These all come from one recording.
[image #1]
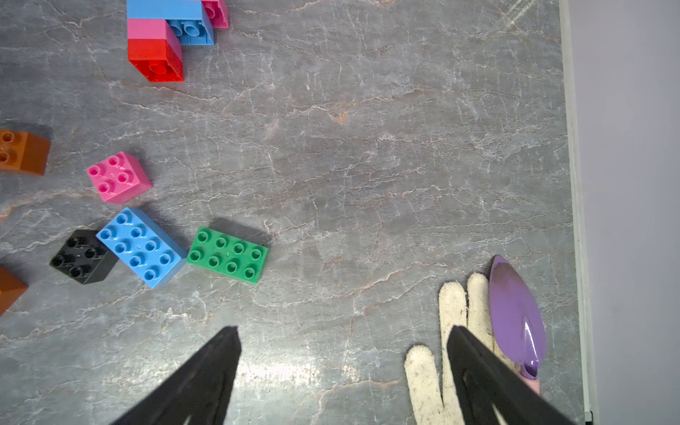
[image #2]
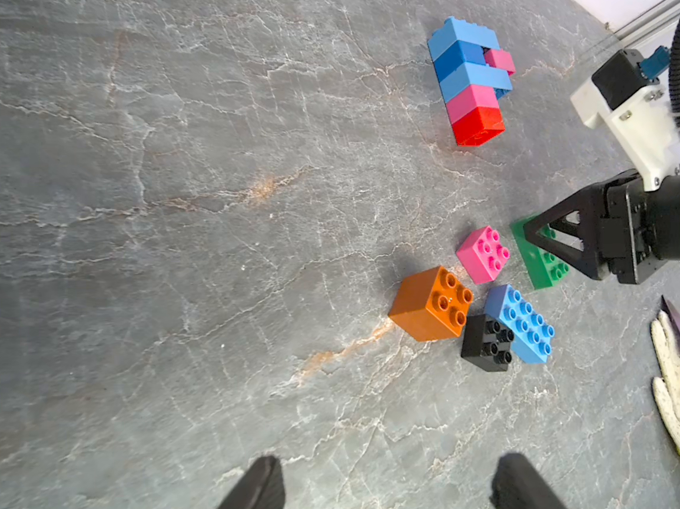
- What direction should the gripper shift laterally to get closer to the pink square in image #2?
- right
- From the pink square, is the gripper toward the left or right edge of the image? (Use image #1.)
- right
